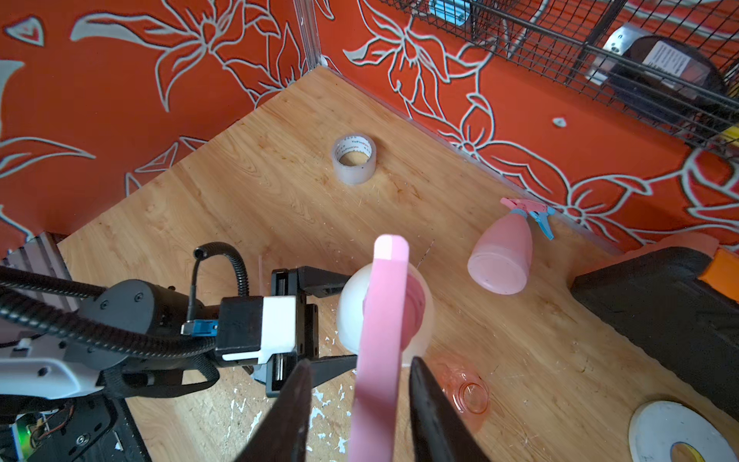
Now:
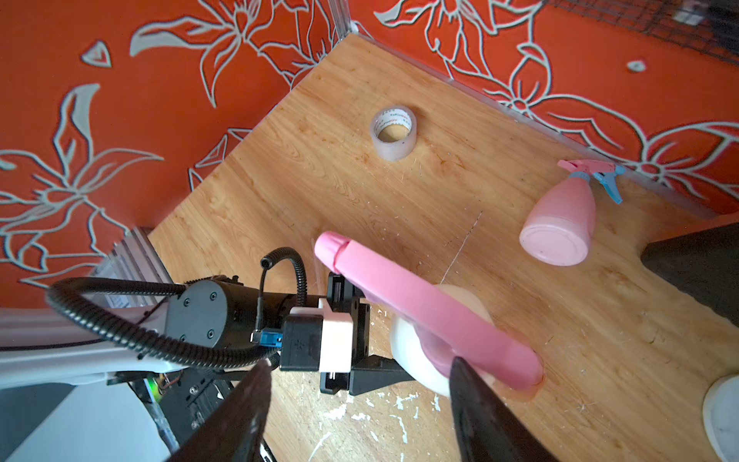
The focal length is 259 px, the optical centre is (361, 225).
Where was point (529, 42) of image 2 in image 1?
[476, 92]
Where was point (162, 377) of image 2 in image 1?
[40, 422]
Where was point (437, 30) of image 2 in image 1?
[399, 73]
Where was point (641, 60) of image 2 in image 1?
[563, 118]
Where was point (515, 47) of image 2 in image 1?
[465, 96]
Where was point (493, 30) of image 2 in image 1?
[447, 79]
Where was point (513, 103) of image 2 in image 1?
[463, 145]
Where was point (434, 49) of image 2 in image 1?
[396, 89]
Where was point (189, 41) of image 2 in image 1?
[146, 39]
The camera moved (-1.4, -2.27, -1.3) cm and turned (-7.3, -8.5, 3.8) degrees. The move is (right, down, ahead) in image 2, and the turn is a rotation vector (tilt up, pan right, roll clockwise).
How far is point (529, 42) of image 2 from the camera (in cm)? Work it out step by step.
Match in image 1: (476, 92)
Lens distortion: small, but non-square pixels can throw off triangulation
Depth ≈ 43.0 cm
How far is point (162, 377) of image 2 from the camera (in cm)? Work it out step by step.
Match in image 1: (40, 422)
Lens distortion: small, but non-square pixels can throw off triangulation
Depth ≈ 49.3 cm
